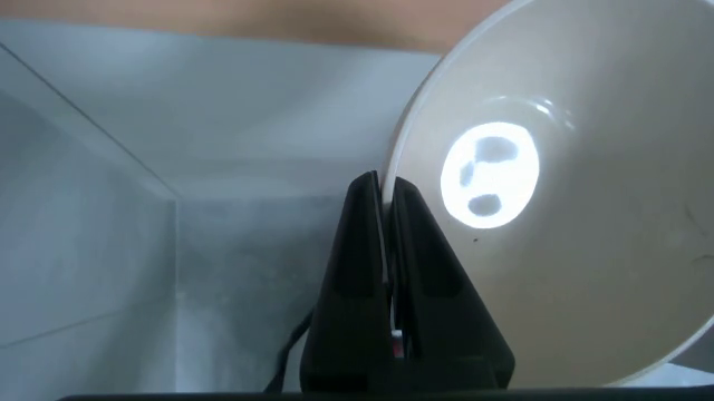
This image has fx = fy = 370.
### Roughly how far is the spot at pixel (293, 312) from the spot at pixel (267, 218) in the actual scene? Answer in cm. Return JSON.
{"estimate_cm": 26.8}

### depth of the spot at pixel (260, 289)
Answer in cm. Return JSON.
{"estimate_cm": 98.3}

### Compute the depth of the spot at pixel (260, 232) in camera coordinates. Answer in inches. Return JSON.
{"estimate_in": 38.2}

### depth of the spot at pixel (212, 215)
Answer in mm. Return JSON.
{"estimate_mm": 936}

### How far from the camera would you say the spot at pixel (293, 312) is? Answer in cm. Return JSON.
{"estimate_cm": 99.8}

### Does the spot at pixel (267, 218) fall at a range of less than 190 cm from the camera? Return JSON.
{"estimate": true}

